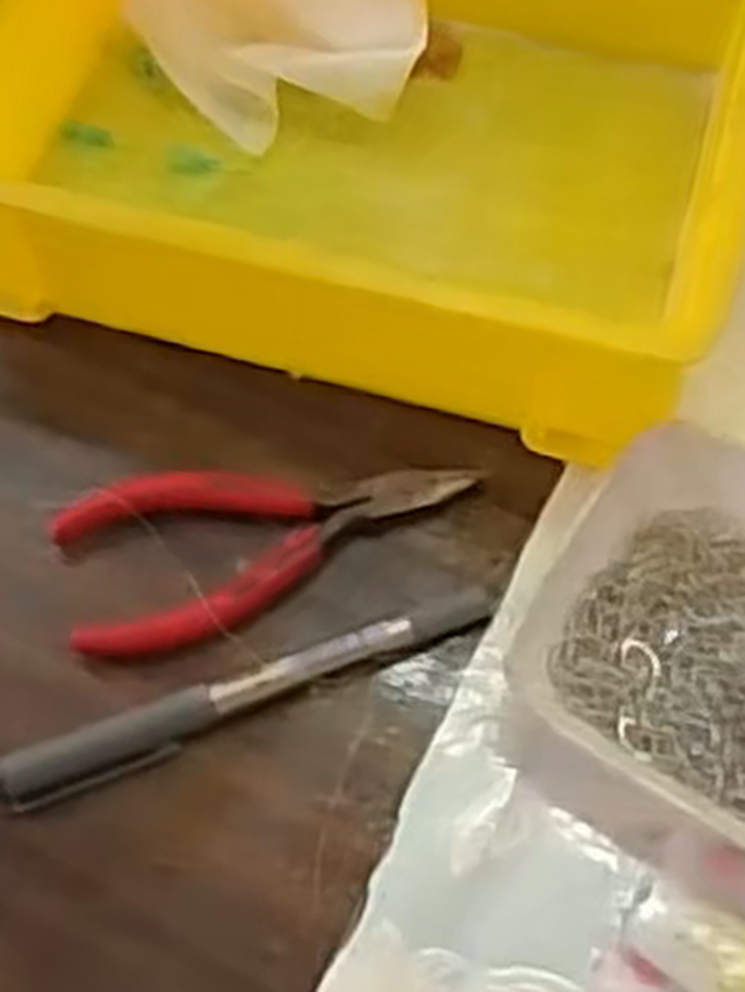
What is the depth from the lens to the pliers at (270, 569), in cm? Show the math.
Edges: (67, 550), (479, 473)
True size across the view: about 11.7 cm
Size in the image = sqrt((479 - 67)^2 + (550 - 473)^2) = 419 px
Focal length: about 1430 px
Depth = focal length * true size / size in the image = 1430 * 11.7 / 419 = 39.9 cm
